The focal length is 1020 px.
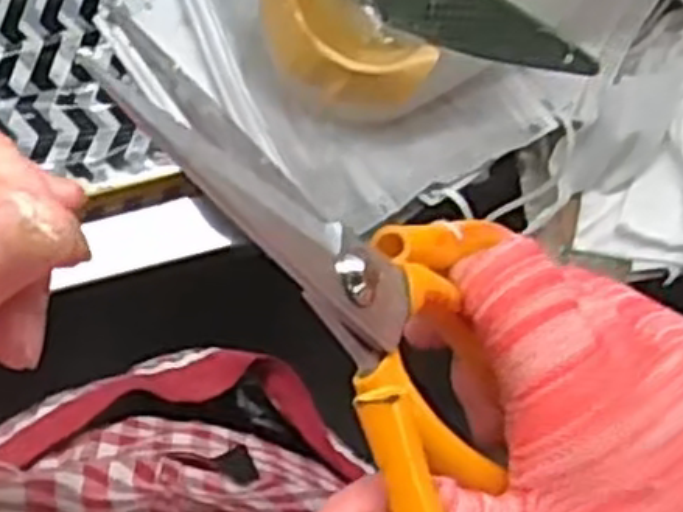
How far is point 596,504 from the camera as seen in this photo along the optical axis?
0.744 ft

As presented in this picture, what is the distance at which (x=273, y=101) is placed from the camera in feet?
1.635

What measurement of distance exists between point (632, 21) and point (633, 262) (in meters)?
0.118

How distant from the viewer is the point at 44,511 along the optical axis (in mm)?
235

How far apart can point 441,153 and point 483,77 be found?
48mm

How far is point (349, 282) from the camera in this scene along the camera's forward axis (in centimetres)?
21.2

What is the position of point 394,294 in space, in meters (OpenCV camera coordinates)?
(0.011, 0.009, 0.227)

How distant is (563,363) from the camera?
0.768 feet

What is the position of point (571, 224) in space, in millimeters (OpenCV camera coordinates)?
(114, -14, 559)

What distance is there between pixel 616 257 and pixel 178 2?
0.255 m

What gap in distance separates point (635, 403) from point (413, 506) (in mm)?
54

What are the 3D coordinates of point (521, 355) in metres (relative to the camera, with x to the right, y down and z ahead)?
(0.039, 0.023, 0.236)

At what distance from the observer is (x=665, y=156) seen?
0.556m

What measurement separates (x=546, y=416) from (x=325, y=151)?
28.6 cm

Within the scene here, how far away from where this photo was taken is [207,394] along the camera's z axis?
434 millimetres

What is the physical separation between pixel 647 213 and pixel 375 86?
17.4 centimetres

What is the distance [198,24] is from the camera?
50.2 cm

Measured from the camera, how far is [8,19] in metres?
0.498
